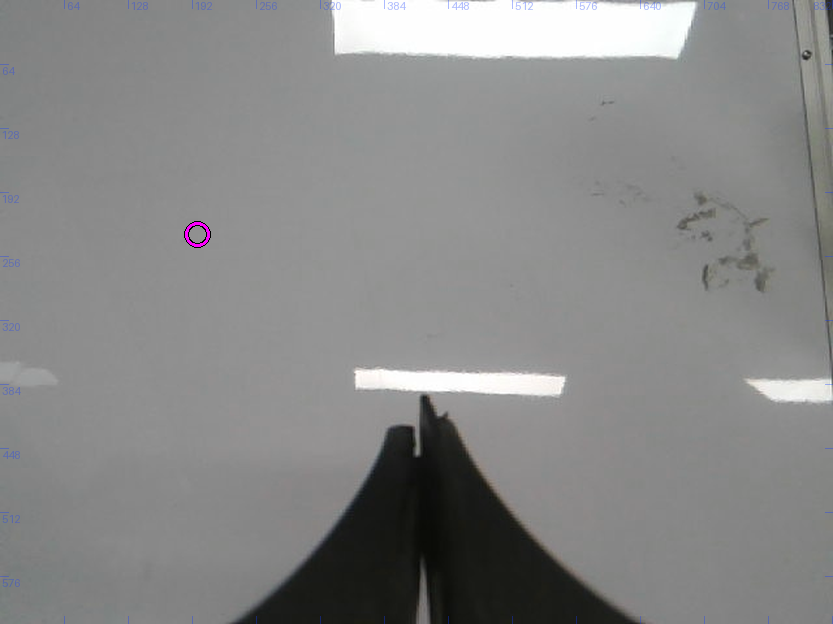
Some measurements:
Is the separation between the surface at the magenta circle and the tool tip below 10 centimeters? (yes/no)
No
